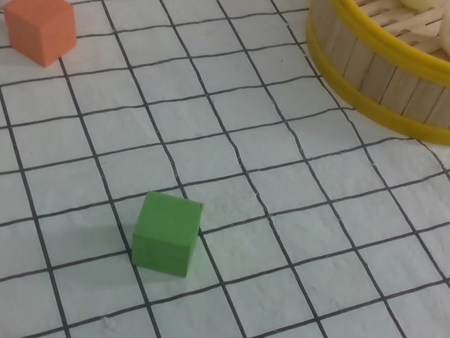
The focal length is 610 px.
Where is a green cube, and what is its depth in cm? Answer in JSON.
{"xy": [169, 221], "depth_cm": 36.7}
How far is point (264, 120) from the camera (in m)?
0.478
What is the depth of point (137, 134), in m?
0.449
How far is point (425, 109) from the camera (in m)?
0.467
